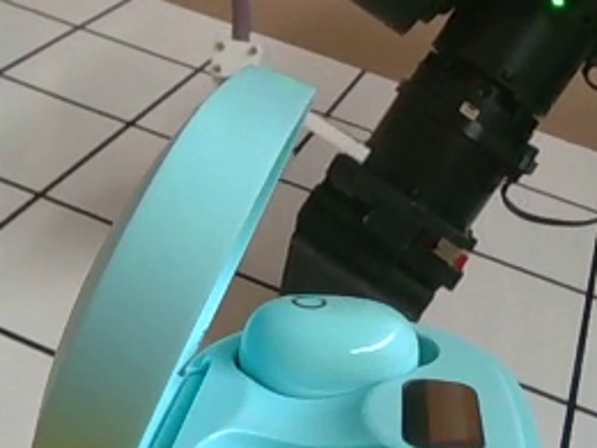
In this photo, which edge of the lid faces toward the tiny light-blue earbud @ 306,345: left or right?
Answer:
right
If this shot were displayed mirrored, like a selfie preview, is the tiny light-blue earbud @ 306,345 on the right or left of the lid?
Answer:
left
